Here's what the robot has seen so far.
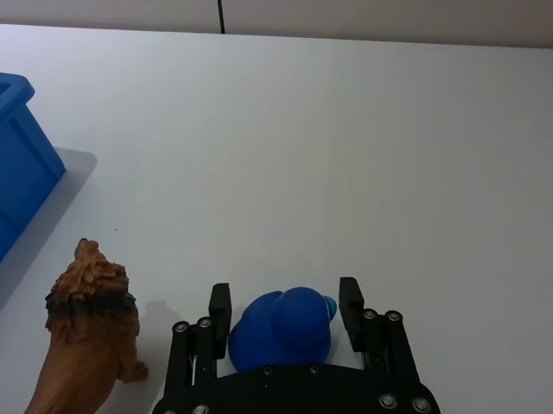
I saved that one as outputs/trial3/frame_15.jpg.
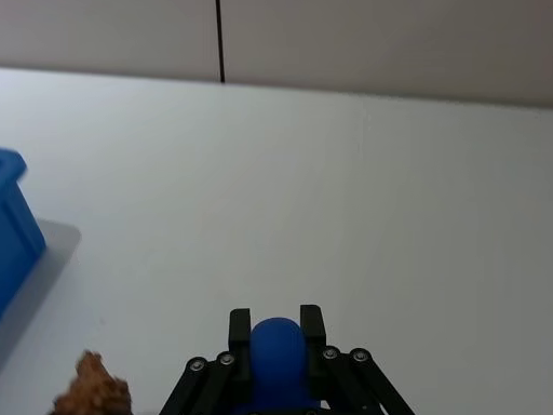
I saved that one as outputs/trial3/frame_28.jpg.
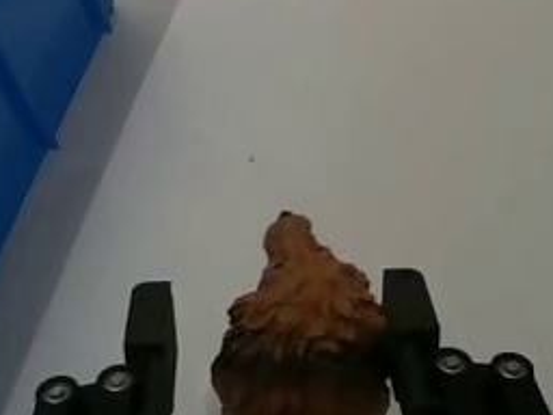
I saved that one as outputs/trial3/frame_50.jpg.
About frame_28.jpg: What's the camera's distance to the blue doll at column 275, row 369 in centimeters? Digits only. 15.0
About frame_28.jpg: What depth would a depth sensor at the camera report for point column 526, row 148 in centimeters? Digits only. 37.9
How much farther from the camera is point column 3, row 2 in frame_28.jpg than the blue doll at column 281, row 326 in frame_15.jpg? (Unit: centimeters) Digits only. 27.5
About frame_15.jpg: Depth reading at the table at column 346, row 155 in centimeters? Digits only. 26.9
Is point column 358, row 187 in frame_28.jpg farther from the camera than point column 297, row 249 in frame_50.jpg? yes
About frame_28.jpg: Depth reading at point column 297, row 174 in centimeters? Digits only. 34.6
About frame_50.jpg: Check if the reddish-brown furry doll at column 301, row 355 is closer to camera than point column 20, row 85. yes
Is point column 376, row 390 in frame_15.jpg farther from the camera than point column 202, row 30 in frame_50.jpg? no
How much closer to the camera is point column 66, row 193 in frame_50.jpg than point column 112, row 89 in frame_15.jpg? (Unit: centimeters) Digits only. 8.7
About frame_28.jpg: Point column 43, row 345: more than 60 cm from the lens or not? no
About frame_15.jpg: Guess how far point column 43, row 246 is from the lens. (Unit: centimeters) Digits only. 21.8
